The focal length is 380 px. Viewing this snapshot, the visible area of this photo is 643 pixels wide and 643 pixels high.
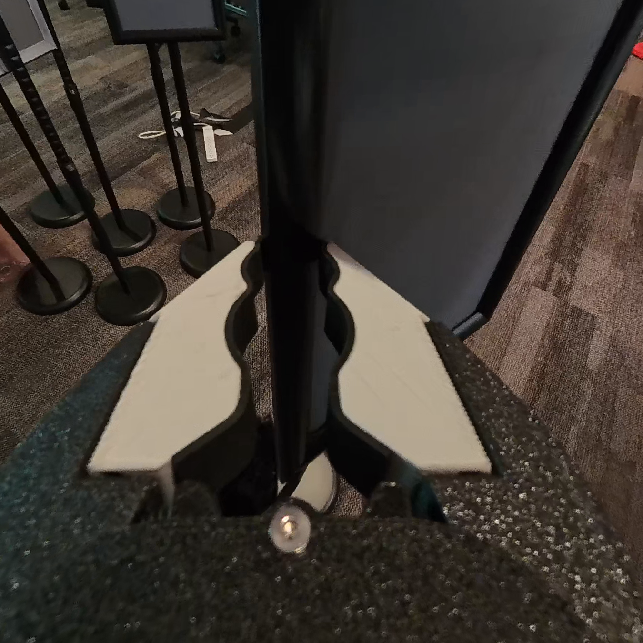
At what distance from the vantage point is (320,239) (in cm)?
13.3

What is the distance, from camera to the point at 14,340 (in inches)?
48.05

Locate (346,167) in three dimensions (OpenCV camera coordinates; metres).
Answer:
(0.008, -0.056, 0.131)

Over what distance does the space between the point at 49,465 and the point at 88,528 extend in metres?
0.014

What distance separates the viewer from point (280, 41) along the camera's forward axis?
0.272 feet

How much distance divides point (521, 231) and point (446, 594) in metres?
0.285

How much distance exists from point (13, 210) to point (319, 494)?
5.306ft

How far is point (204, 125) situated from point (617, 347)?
6.707 ft

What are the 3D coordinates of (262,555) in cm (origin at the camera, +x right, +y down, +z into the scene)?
(-0.8, 2.9, 5.2)

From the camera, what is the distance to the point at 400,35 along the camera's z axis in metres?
0.110

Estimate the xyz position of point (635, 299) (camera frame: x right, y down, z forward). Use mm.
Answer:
(1243, -112, 1630)

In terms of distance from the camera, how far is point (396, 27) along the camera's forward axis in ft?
0.351

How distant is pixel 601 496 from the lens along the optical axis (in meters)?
1.240

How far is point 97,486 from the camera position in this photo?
0.061 m

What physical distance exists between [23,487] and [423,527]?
0.060 metres

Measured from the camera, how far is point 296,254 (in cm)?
13.0

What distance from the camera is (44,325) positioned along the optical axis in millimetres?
1257

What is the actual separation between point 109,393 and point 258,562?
0.044 m
